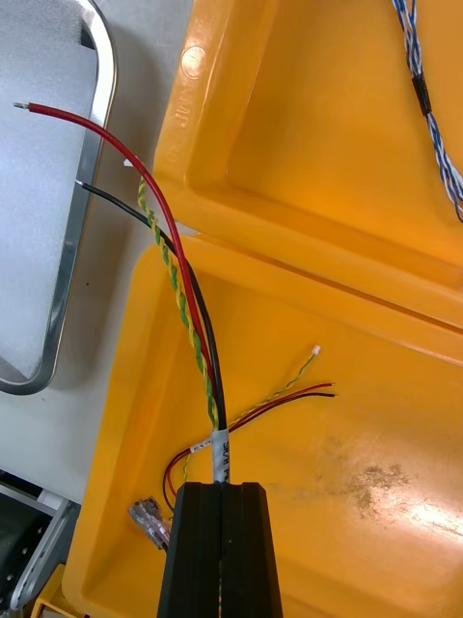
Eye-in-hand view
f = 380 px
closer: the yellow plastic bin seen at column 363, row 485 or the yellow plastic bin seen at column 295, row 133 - The yellow plastic bin seen at column 295, row 133
